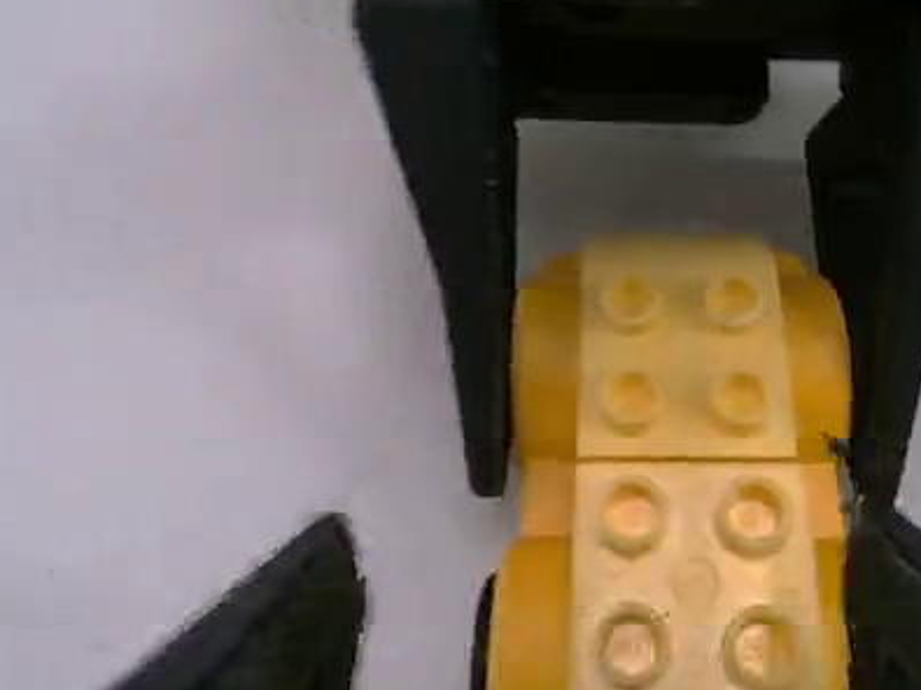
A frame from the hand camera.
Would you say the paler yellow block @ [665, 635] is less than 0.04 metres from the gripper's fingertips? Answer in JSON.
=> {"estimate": true}
